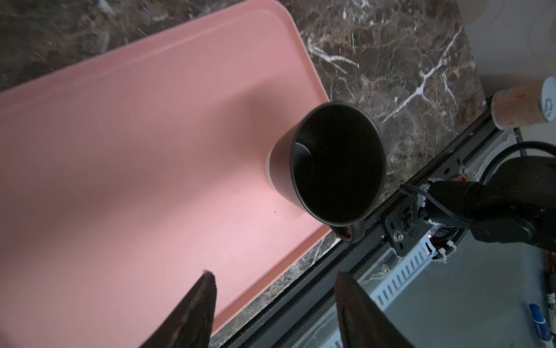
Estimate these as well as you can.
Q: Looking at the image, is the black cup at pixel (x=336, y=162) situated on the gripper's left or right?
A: Right
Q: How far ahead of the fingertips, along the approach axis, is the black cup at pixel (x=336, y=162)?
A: 13.2 cm
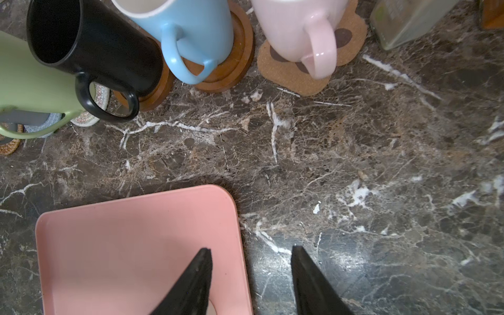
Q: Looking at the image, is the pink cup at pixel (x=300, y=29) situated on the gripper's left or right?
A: Right
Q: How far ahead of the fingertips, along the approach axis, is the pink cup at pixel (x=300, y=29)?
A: 9.2 cm
